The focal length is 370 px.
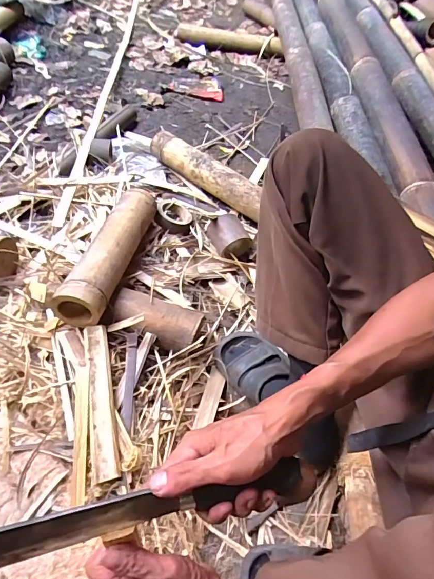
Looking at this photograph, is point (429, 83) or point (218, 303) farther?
point (429, 83)

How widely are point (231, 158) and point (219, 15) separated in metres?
1.101

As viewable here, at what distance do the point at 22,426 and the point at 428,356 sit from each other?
0.537 m

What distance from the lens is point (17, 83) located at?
1156 millimetres

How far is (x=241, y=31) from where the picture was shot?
1533 millimetres

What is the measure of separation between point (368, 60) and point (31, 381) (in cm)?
119.4

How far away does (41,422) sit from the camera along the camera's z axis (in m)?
0.560

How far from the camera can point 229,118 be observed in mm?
1190

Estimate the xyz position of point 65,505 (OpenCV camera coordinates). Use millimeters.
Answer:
(-200, 285, 509)

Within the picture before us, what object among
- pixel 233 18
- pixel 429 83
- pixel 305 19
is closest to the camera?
pixel 429 83

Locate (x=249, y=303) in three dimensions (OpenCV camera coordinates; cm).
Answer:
(6.6, 2.9, 76.0)

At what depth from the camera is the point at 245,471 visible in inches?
11.65

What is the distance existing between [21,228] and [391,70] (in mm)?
1148

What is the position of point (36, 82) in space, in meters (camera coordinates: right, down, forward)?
(-0.568, -0.652, 1.169)

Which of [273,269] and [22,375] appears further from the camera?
[22,375]

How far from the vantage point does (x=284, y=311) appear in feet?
1.710

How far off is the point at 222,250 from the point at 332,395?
0.504 meters

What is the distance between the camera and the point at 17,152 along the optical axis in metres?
0.984

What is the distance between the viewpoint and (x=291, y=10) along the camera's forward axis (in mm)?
1306

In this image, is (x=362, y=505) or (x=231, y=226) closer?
(x=362, y=505)

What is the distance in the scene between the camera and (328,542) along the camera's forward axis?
0.541m

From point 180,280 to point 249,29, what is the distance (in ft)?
4.582

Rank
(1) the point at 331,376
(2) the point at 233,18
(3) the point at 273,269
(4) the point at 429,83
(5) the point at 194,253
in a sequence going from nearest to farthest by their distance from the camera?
(1) the point at 331,376
(3) the point at 273,269
(5) the point at 194,253
(4) the point at 429,83
(2) the point at 233,18
